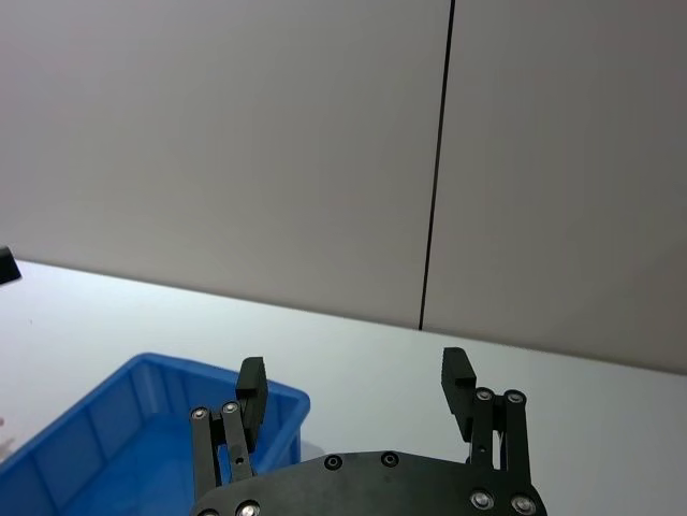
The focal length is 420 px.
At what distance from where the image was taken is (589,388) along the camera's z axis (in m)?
0.460

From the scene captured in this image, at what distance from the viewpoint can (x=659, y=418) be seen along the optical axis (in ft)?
1.389

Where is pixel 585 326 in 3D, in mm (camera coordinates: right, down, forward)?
(290, 80, 499)

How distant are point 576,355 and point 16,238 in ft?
2.910

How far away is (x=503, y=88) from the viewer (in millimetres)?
423

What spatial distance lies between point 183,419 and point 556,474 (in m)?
0.347

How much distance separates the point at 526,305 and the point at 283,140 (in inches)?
14.04

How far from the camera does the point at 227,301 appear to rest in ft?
2.016

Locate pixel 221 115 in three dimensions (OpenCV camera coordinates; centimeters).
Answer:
(-15.0, -17.9, 52.6)

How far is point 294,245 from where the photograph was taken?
572mm

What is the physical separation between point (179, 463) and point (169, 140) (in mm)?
399

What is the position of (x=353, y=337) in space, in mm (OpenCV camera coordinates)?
(15, 101, 546)

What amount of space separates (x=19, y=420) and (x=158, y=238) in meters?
0.292

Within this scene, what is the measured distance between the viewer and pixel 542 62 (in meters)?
0.404

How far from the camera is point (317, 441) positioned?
0.399 meters

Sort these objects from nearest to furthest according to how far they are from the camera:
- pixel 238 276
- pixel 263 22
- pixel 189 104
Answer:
pixel 263 22, pixel 189 104, pixel 238 276

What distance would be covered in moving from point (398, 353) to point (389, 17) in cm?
37.3

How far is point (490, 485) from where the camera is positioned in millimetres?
103

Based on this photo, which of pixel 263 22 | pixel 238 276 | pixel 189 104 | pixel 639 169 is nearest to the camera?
pixel 639 169

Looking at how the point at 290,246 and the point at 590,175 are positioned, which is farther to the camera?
the point at 290,246

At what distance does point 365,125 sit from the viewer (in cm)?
48.0

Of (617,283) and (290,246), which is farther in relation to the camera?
(290,246)

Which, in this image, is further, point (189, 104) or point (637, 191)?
point (189, 104)
